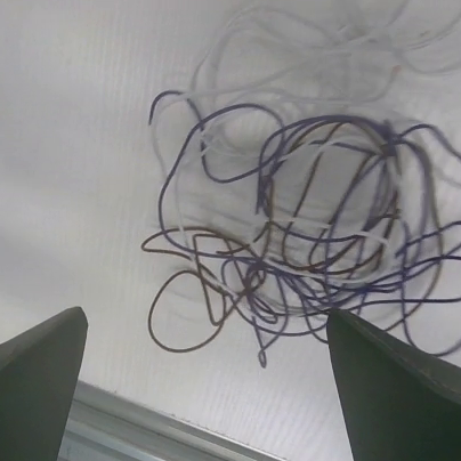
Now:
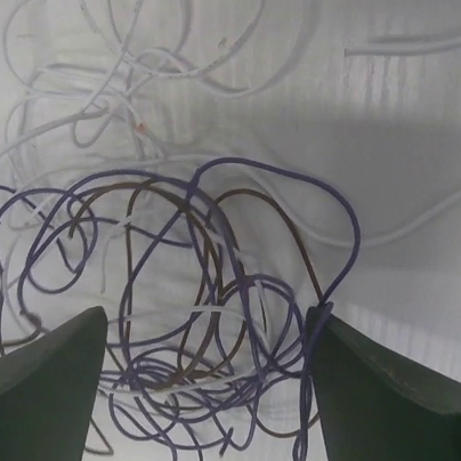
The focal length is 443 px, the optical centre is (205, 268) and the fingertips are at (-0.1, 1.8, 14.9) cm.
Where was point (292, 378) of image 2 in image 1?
[391, 302]
